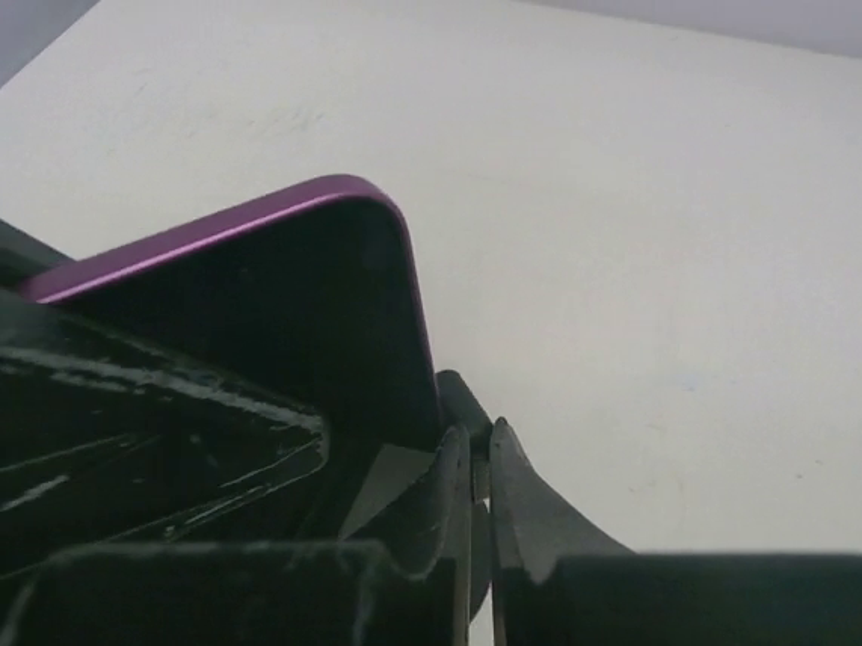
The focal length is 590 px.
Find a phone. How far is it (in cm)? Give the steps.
Pixel: (287, 290)
Endpoints: (227, 368), (307, 181)
Size in the image = sqrt((307 - 227)**2 + (368 - 181)**2) = 203 px
Real size ~ 4.0 cm
Distance = focal length * real size / size in the image = 590 * 4.0 / 203 = 11.6 cm
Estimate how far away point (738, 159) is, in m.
0.469
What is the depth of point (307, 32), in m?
0.556
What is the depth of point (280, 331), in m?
0.121
